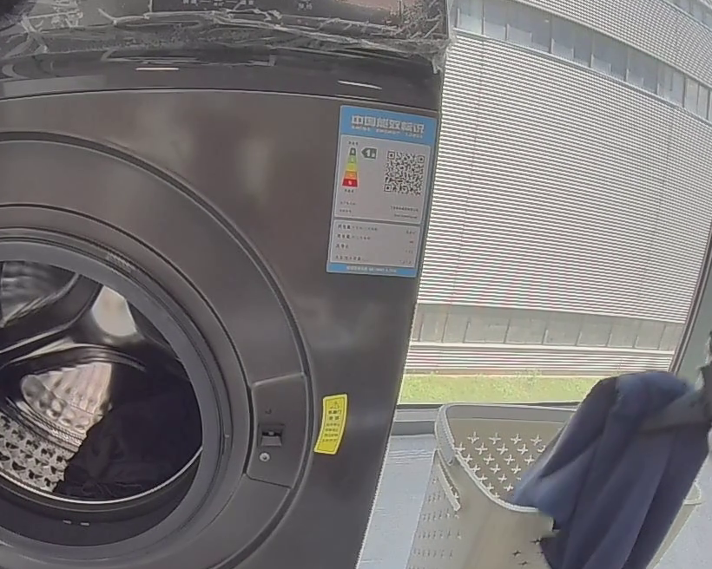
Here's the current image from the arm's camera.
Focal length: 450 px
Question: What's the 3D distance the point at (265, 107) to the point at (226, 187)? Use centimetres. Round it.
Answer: Close to 6 centimetres.

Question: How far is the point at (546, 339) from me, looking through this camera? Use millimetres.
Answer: About 1412 millimetres.

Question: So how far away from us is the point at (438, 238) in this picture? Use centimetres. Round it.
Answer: Roughly 121 centimetres from the viewpoint.

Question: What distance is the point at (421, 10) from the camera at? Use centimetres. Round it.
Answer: Its depth is about 28 centimetres.

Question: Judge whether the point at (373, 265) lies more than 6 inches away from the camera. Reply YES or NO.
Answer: YES.

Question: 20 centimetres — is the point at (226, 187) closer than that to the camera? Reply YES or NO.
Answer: NO.

